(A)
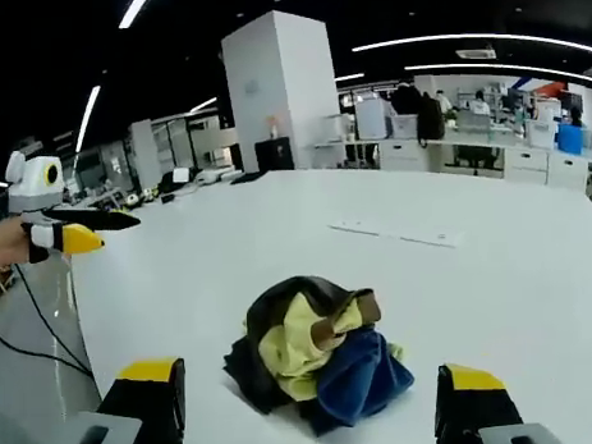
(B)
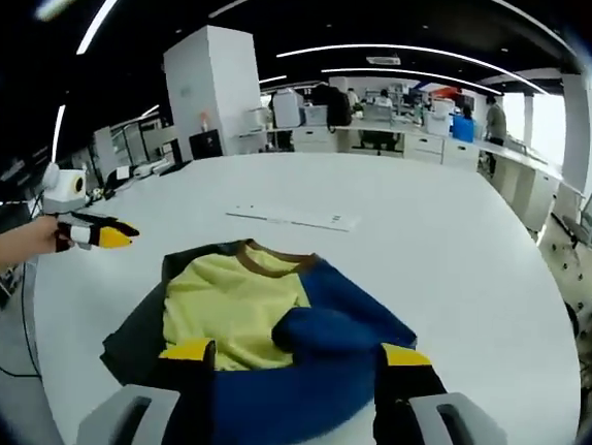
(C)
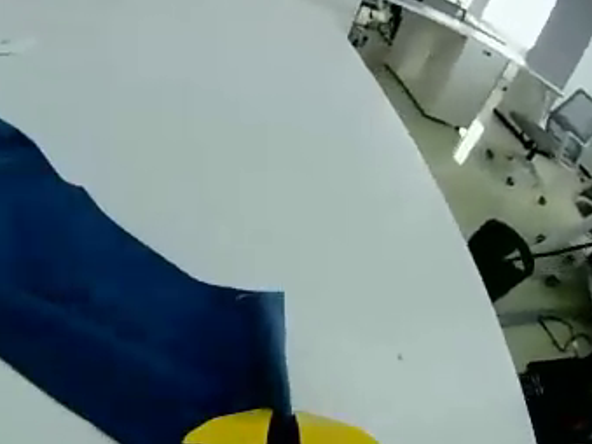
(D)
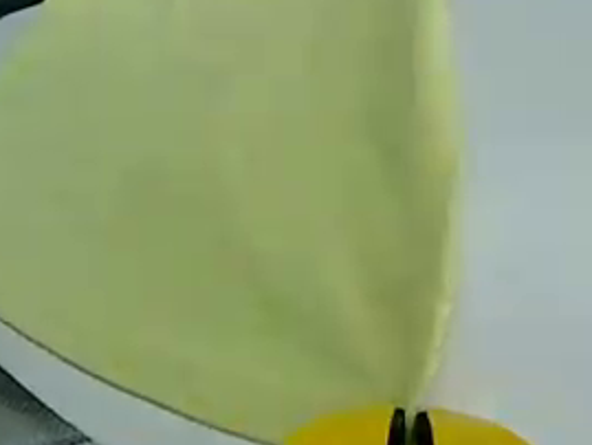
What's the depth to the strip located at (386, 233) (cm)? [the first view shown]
54.7
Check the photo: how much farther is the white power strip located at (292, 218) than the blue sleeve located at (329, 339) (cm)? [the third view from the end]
27.2
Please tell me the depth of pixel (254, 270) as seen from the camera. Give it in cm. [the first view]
49.9
